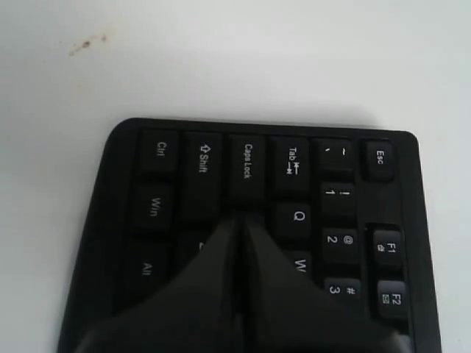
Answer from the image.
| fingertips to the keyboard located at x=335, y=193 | 0.055 metres |
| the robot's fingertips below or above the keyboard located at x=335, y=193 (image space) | below |
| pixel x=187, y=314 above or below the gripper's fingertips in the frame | below |
